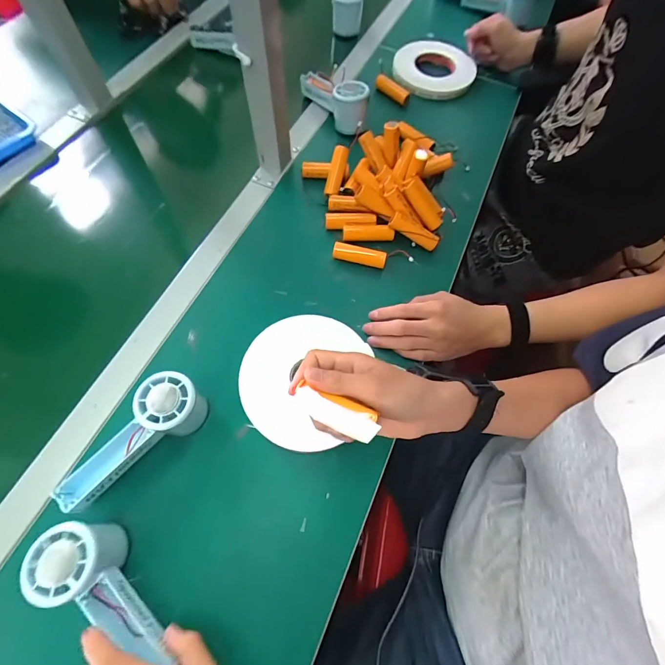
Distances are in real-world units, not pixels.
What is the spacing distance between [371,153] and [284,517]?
50.8 cm

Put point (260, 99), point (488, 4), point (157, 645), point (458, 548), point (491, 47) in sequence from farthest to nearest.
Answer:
point (488, 4), point (491, 47), point (260, 99), point (458, 548), point (157, 645)

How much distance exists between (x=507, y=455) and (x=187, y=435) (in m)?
0.371

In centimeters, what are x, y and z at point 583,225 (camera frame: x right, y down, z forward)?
(38.7, -16.6, 54.8)

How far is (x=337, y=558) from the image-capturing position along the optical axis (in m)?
0.380

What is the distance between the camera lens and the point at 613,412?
0.944ft

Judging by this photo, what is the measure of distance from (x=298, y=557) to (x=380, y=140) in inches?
22.73

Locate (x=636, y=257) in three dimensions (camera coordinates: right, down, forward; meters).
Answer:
(0.660, -0.164, 0.768)

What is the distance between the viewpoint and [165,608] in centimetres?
33.0

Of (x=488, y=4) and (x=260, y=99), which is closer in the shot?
(x=260, y=99)

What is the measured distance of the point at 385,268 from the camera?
487mm

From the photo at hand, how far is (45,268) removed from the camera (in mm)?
903

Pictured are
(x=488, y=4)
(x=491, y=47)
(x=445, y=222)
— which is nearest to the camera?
(x=445, y=222)

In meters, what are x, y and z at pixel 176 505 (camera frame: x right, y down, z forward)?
(-0.166, 0.184, 0.377)

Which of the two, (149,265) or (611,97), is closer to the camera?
(611,97)

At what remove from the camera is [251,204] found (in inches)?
20.94

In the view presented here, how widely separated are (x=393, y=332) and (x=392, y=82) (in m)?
0.485

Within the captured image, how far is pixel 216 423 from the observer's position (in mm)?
407

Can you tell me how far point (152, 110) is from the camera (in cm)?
110.7

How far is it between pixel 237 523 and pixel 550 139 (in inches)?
26.44

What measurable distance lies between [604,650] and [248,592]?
0.303 meters

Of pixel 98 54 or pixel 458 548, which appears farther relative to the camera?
pixel 98 54

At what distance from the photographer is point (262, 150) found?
0.529 meters
